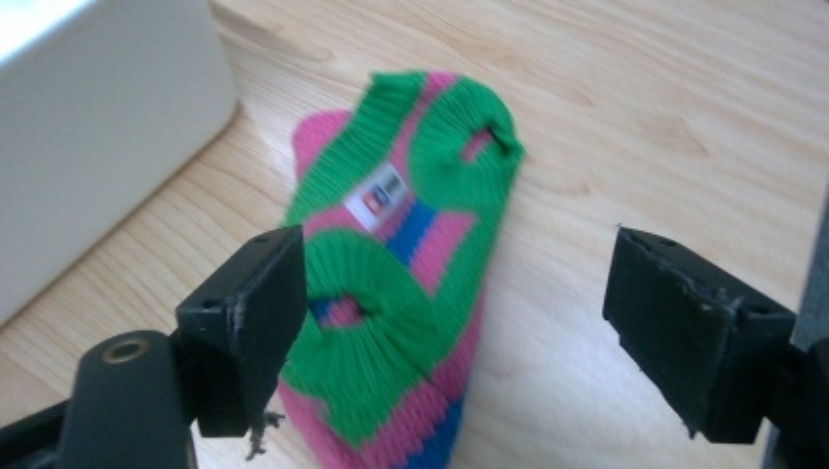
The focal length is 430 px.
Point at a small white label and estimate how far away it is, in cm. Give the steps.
Location: (376, 200)
Endpoints: (364, 180), (393, 212)
Apparent span = sqrt((393 - 364)**2 + (212 - 180)**2) = 43 px
Real span ~ 1.7 cm
Depth = focal length * real span / apparent span = 430 * 1.7 / 43 = 17.0 cm
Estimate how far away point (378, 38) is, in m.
0.27
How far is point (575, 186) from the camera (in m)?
0.22
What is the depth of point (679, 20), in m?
0.29
